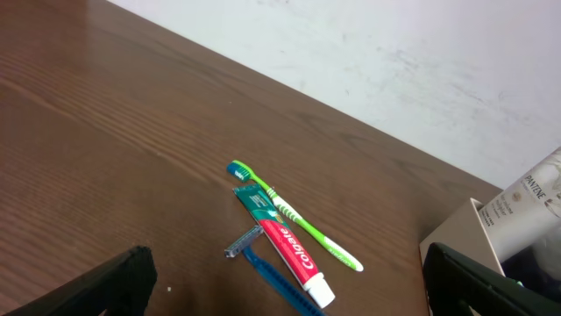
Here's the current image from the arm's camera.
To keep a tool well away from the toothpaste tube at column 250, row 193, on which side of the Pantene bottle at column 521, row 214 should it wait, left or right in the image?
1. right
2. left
1. right
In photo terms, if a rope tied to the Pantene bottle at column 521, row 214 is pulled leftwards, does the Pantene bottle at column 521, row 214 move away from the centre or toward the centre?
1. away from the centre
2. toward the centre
2. toward the centre
